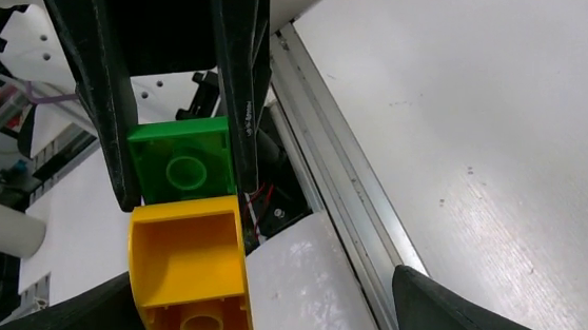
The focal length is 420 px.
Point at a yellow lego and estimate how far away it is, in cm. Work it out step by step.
Location: (192, 282)
Edge pixels: (132, 291), (245, 278)
Apparent size = √((245 - 132)² + (291 - 278)²) = 114 px
True size ≈ 3.1 cm
Depth = focal length · true size / apparent size = 420 · 3.1 / 114 = 11.4 cm
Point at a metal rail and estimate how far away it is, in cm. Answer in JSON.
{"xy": [351, 234], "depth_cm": 45.7}
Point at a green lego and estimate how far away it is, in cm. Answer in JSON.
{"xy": [184, 167], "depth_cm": 13.4}
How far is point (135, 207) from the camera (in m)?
0.123
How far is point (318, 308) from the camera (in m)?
0.433
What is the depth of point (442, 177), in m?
0.421
